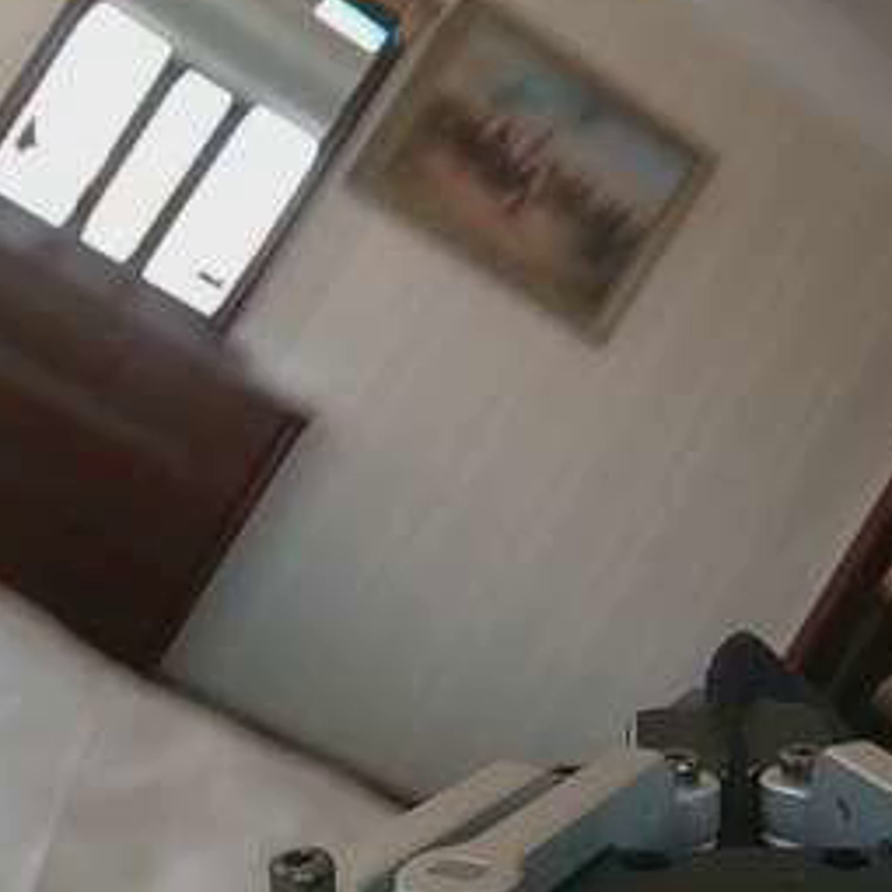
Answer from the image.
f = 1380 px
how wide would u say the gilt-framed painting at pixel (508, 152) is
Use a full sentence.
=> Edge to edge, the gilt-framed painting at pixel (508, 152) spans 0.79 m.
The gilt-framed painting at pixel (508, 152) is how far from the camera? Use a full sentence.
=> The gilt-framed painting at pixel (508, 152) sits 3.51 m from the camera.
